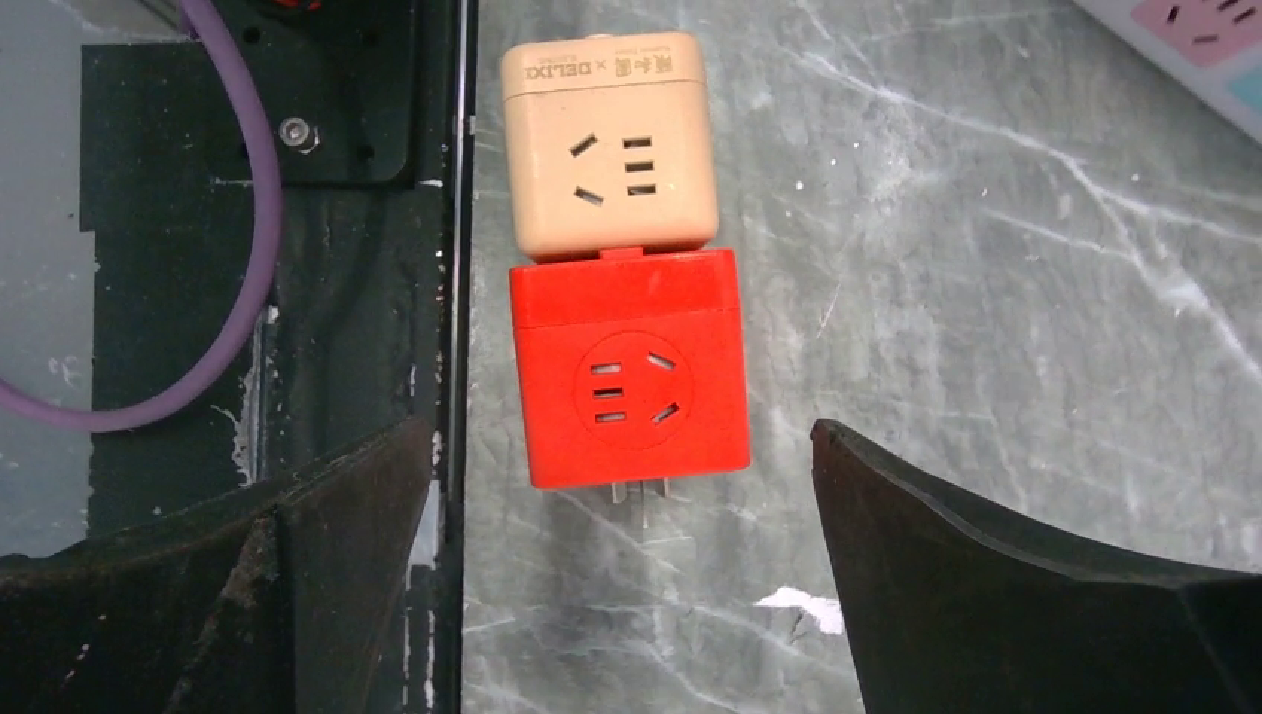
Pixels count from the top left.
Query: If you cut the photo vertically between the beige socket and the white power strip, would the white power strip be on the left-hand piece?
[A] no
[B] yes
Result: A
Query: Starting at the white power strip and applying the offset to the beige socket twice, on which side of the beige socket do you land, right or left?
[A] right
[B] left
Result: B
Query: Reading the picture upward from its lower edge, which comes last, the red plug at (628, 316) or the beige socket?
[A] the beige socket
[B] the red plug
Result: A
